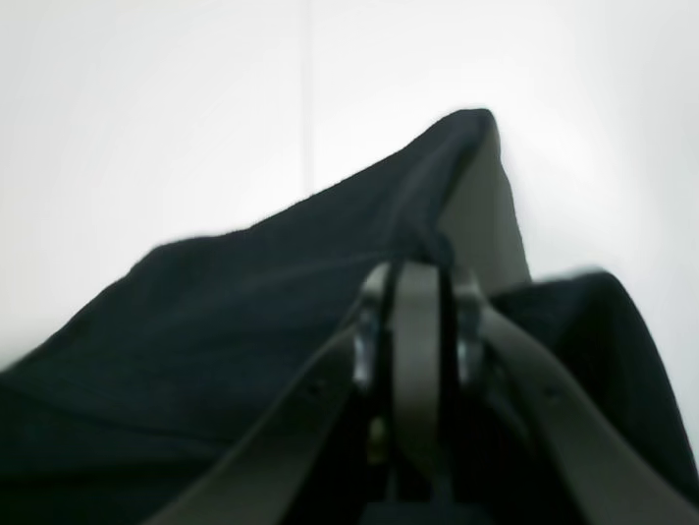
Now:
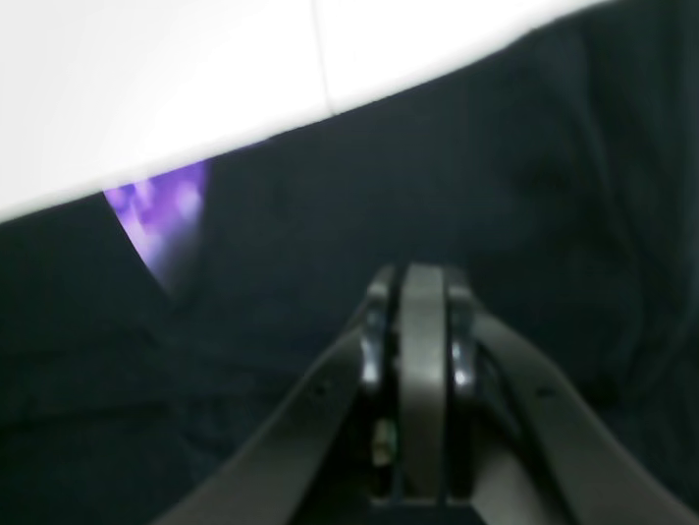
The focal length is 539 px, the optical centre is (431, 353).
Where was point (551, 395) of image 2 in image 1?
on the gripper
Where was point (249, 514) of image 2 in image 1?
on the gripper
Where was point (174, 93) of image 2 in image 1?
[159, 183]
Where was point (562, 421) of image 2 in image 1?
on the gripper
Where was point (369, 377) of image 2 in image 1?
on the gripper
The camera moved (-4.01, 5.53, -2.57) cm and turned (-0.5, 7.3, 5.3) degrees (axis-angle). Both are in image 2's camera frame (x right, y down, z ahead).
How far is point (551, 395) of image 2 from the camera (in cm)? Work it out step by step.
Same point in image 1: it moves with the camera, so can't triangulate
Estimated depth ≈ 8.3 cm
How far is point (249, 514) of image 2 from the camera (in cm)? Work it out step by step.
Same point in image 1: it moves with the camera, so can't triangulate
Estimated depth ≈ 6.1 cm
